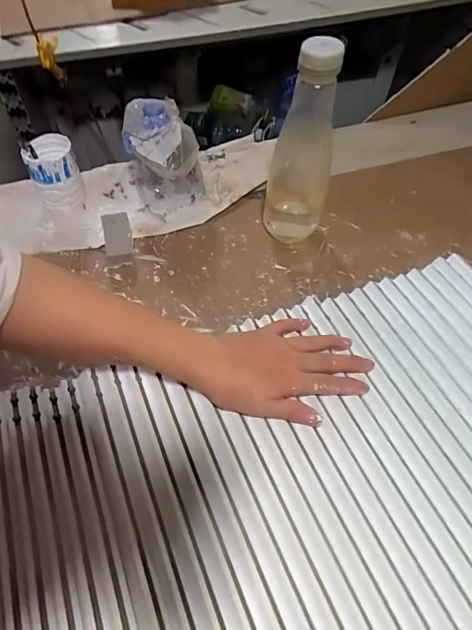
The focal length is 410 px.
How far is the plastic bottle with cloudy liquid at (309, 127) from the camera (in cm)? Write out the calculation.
Endpoints: (327, 36), (285, 243)
Physical span ≈ 24.2 cm
Span in pixels = √((327 - 285)² + (243 - 36)²) = 211 px
Depth = focal length · physical span / span in pixels = 410 · 24.2 / 211 = 47.0 cm
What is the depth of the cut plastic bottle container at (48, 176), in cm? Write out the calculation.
Endpoints: (41, 135), (66, 211)
Physical span ≈ 11.3 cm
Span in pixels = √((66 - 41)² + (211 - 135)²) = 80 px
Depth = focal length · physical span / span in pixels = 410 · 11.3 / 80 = 57.9 cm
